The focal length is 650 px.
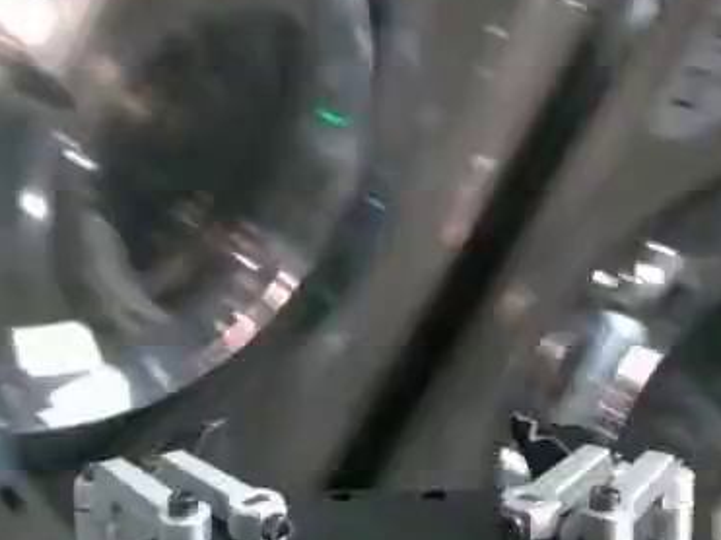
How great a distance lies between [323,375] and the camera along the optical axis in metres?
0.63

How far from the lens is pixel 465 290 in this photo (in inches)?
24.69

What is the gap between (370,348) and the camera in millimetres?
625

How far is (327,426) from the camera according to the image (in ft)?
2.06

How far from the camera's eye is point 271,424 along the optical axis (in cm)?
63.6
